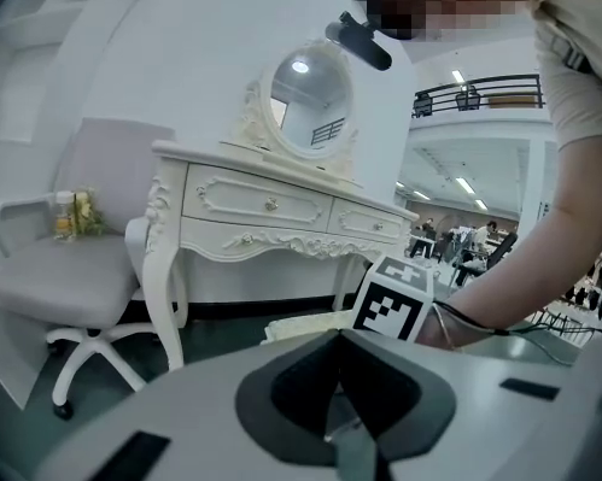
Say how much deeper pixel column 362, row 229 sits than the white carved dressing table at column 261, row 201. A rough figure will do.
18 cm
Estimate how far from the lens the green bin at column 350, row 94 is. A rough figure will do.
Can't see any green bin
